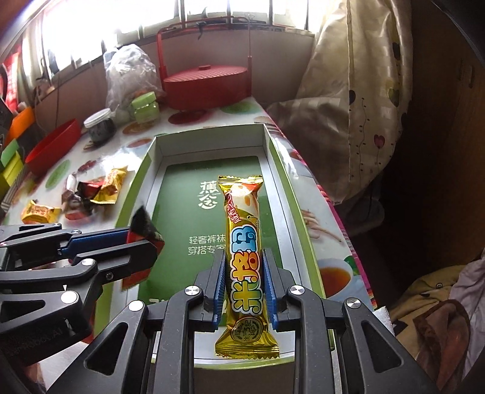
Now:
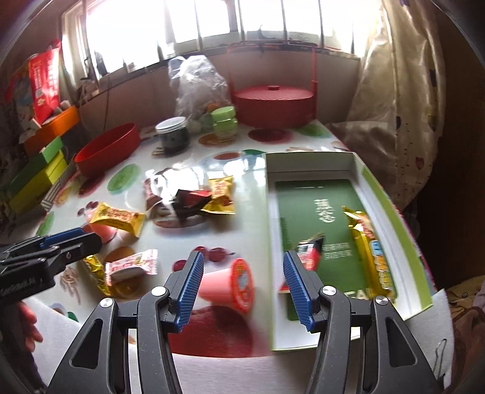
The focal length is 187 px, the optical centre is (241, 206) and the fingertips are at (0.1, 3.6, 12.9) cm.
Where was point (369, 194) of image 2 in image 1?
[273, 171]
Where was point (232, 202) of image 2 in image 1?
[117, 190]
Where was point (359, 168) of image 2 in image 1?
[267, 142]
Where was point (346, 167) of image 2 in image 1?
[257, 142]
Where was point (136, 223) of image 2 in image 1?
[51, 217]
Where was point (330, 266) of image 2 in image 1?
[190, 262]
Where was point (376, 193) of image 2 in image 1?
[278, 168]
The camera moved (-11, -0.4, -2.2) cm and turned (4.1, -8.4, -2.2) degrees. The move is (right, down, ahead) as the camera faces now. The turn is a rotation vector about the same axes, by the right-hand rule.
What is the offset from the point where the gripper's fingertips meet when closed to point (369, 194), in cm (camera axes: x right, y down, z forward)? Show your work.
In image 1: (273, 171)
Lens distortion: too large to triangulate
Depth by eye ≈ 21.3 cm
Right of the camera ≈ 17.5 cm
Down from the camera ≈ -1.6 cm
From the fingertips = (right, down, depth) - fingertips = (17.5, -1.6, 21.3) - (0.1, 3.6, 12.9) = (17.4, -5.2, 8.4) cm
Between the fingers? no
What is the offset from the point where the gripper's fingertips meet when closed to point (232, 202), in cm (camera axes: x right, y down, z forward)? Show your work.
In image 1: (117, 190)
Lens distortion: too large to triangulate
Depth by eye ≈ 23.5 cm
Right of the camera = (x - centre x) × depth / focal length = (232 - 241) × 23.5 / 187 = -1.1 cm
Down from the camera = (y - centre y) × depth / focal length = (202 - 206) × 23.5 / 187 = -0.5 cm
From the fingertips = (right, down, depth) - fingertips = (-1.1, -0.5, 23.5) - (0.1, 3.6, 12.9) = (-1.2, -4.1, 10.6) cm
Between the fingers? no
